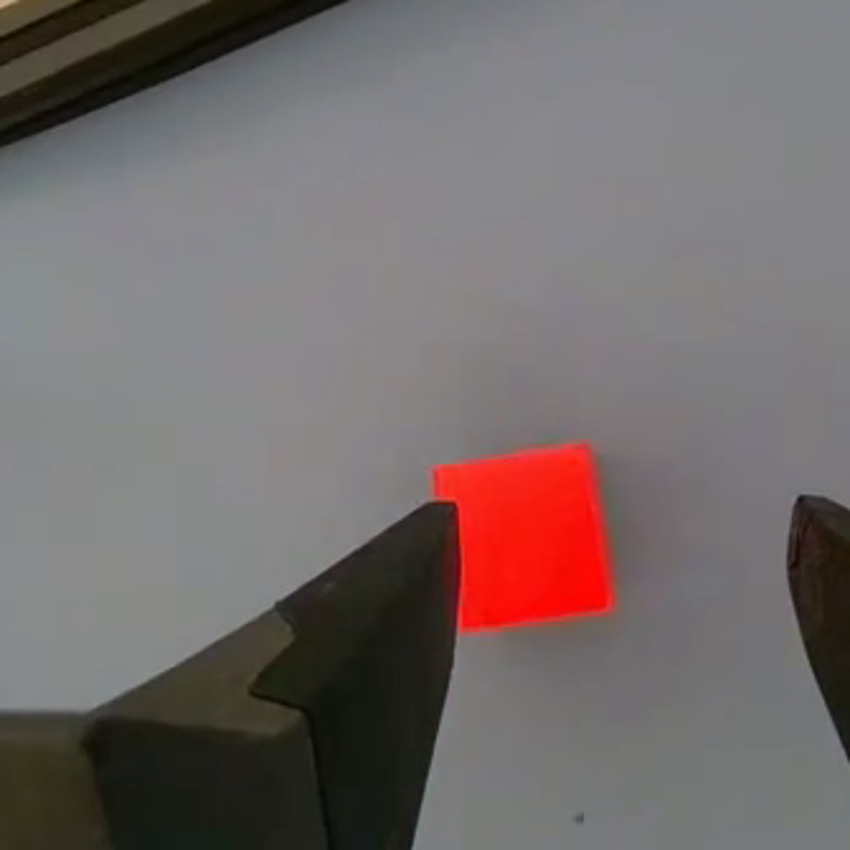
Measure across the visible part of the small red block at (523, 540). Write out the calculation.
True size ≈ 3.0 cm
Opposite edges: (511, 456), (536, 622)
Size in pixels = √((536 − 511)² + (622 − 456)²) = 168 px
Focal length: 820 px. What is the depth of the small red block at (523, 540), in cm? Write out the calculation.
Depth = focal length × true size / size in pixels = 820 × 3.0 / 168 = 14.6 cm
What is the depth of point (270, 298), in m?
0.18
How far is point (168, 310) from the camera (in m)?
0.18
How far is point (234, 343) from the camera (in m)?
0.18
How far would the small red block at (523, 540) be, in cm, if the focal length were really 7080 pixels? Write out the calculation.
Depth = focal length × true size / size in pixels = 7080 × 3.0 / 168 = 126.4 cm
